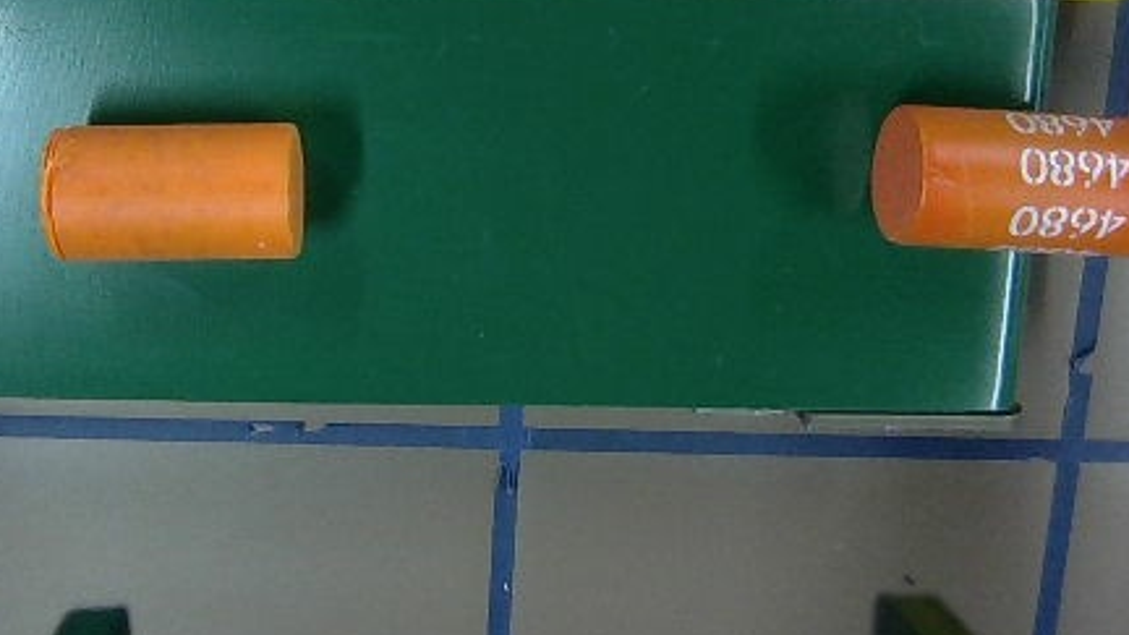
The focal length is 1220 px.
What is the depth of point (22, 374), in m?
0.437
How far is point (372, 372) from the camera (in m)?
0.435
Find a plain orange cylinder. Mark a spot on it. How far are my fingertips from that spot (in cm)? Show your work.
Where the fingertips would meet: pixel (494, 628), depth ≈ 16.0 cm
Plain orange cylinder: pixel (129, 192), depth ≈ 38.8 cm
Ahead = object depth − fingertip depth = 38.8 − 16.0 = 22.8 cm
Right of the fingertips ≈ -10.0 cm
Down from the fingertips ≈ -5.7 cm
Distance = √(ahead² + right² + down²) = √(22.8² + (-10.0)² + (-5.7)²) = 25.5 cm
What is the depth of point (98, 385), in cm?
43.7
